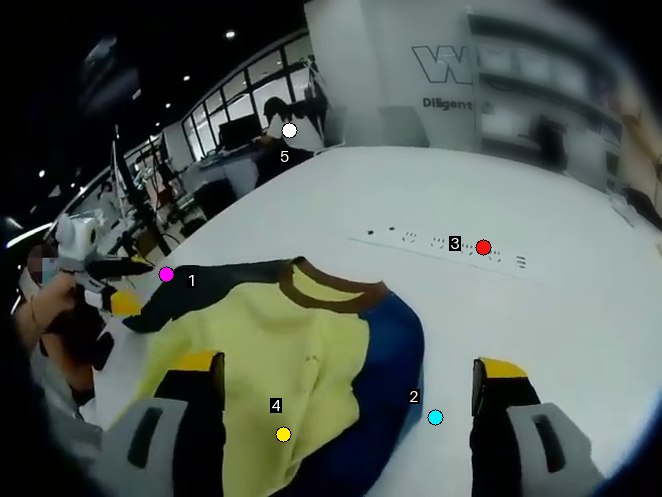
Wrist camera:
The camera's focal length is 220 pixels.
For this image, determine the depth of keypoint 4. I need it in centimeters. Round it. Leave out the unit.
11

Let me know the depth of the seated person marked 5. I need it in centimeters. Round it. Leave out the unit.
157

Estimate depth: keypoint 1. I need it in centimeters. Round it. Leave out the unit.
37

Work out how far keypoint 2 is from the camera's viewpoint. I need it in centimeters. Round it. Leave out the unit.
13

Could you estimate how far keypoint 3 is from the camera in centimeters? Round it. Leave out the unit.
26

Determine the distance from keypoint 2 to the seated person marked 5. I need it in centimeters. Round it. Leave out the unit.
195

